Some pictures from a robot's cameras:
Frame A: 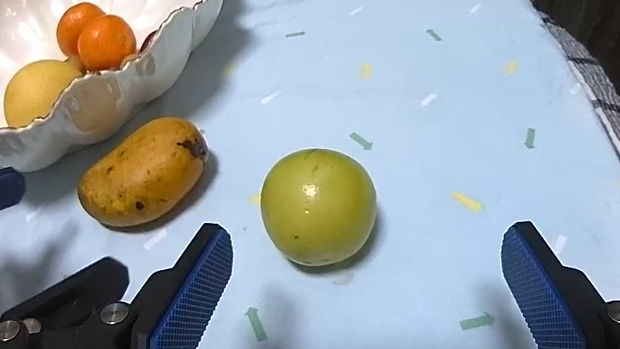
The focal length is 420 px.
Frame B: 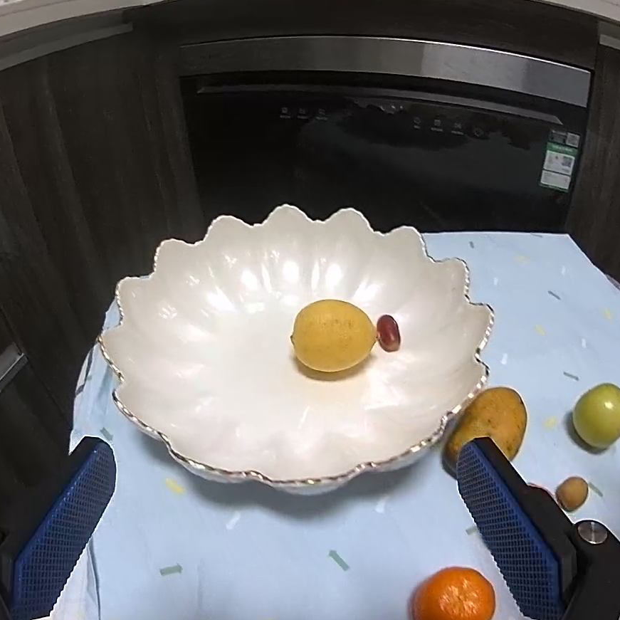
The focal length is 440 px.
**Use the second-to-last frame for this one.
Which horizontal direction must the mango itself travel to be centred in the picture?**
Right.

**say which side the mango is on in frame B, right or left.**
Right.

